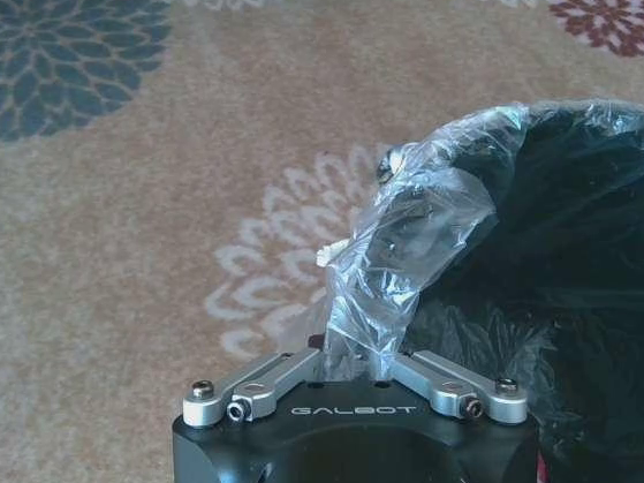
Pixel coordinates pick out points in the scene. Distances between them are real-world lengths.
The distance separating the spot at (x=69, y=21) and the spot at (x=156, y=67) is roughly 5.9 inches.
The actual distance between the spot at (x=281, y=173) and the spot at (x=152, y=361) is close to 10.5 inches.
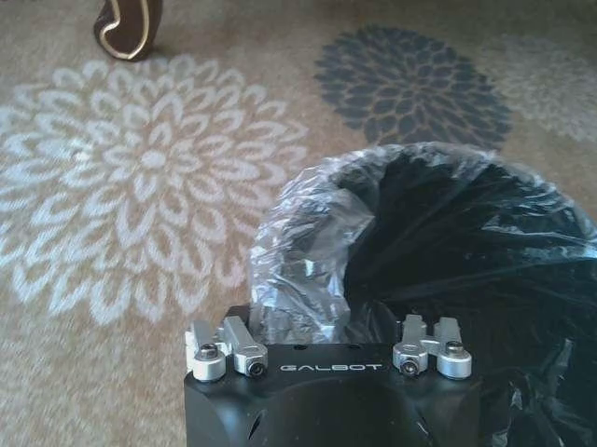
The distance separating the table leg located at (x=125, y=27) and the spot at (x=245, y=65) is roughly 7.4 inches.
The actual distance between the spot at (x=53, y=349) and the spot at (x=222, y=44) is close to 21.0 inches.
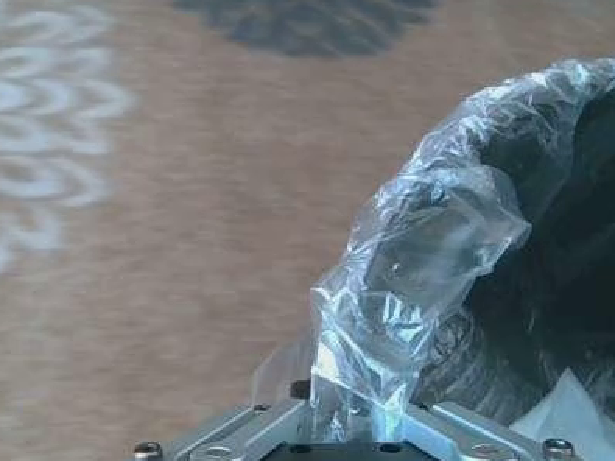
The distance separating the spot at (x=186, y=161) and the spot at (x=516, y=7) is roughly 17.8 inches.
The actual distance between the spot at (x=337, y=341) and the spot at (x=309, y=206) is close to 15.7 inches.
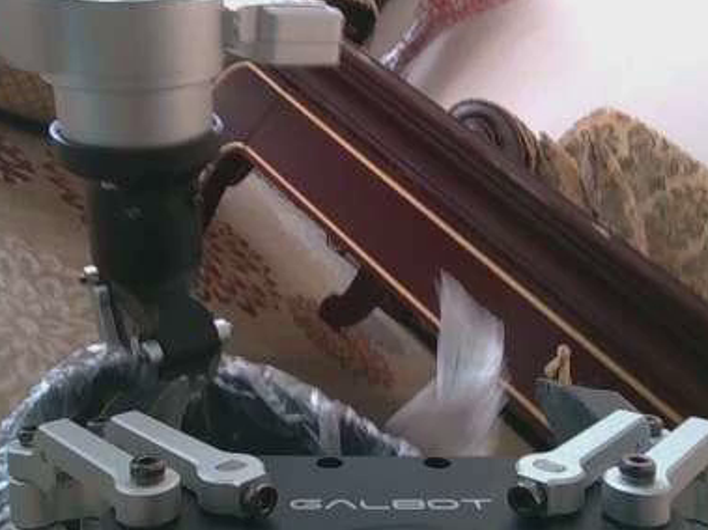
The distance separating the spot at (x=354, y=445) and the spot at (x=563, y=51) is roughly 113.1 inches.
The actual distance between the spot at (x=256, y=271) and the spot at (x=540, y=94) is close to 70.2 inches.
